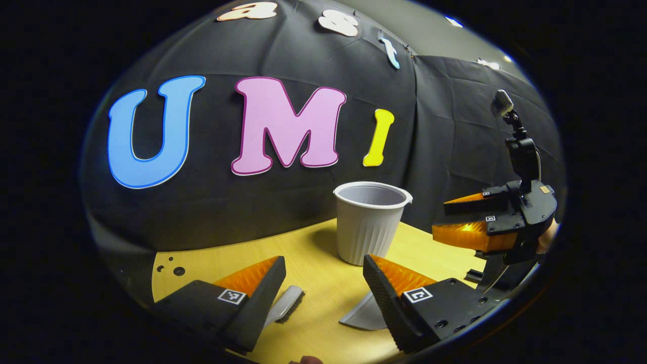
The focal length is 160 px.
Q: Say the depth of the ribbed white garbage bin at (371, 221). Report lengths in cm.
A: 37.6 cm
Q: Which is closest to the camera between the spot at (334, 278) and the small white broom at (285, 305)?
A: the small white broom at (285, 305)
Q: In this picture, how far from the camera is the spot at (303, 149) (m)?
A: 0.495 m
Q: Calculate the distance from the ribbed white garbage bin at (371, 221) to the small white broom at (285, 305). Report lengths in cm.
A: 31.2 cm
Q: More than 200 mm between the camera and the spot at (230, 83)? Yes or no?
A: yes
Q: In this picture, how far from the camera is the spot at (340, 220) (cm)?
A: 43.3 cm
